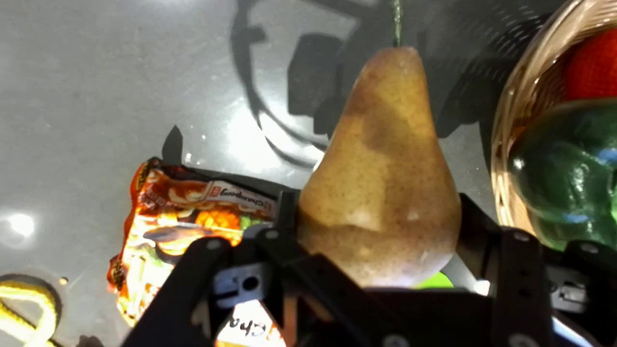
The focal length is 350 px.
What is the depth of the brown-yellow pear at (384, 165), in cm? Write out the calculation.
Real size ~ 5.7 cm
Edges: (332, 140), (459, 202)
Apparent size = sqrt((459 - 332)**2 + (202 - 140)**2) = 141 px
Distance = focal length * real size / apparent size = 350 * 5.7 / 141 = 14.1 cm
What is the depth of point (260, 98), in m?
0.233
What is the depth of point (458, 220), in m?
0.143
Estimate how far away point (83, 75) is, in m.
0.230
